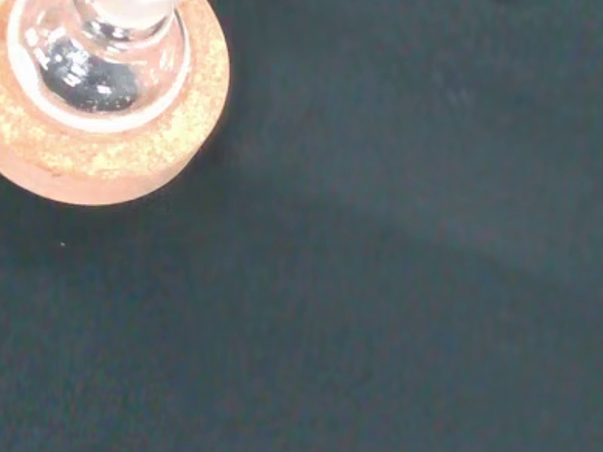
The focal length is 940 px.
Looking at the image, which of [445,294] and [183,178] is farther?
[445,294]

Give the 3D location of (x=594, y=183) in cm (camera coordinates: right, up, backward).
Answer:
(11.9, 1.7, -37.7)

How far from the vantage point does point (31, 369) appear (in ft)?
0.955

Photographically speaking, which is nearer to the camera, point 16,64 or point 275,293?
point 16,64

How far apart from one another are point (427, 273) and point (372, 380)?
0.045m

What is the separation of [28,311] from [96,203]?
1.55 inches

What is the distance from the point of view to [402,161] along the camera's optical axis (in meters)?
0.349

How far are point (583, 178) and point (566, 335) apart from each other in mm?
65

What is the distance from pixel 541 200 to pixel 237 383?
0.465ft

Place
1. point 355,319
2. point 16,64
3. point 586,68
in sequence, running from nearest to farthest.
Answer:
point 16,64, point 355,319, point 586,68

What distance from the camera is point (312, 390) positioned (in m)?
0.318

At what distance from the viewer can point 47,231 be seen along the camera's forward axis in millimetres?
301

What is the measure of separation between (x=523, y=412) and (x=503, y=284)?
0.048 metres

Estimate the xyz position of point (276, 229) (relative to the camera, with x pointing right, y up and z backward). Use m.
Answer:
(-0.009, -0.001, -0.327)

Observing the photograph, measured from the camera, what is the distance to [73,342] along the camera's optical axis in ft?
0.973

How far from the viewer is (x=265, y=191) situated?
1.077 ft

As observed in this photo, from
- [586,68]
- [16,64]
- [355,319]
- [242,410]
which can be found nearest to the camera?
[16,64]

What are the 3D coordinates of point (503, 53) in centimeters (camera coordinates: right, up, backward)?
(8.0, 6.9, -37.5)

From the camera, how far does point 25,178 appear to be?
29.2 cm

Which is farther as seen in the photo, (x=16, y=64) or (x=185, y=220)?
(x=185, y=220)

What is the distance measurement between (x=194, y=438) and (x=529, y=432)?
0.407 feet

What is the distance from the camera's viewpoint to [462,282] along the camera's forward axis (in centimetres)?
34.6

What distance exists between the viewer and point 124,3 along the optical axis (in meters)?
0.244
